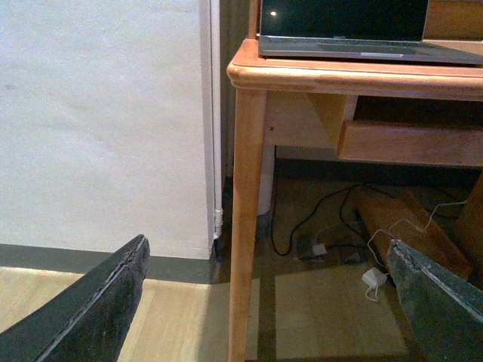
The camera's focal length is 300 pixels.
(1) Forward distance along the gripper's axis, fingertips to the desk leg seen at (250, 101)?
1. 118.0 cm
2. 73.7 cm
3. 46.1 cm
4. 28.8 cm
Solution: 4
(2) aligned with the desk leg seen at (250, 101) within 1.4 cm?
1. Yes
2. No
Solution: 2
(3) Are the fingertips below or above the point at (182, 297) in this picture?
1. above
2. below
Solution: 1
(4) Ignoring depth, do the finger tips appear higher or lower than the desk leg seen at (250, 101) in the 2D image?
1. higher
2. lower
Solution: 2
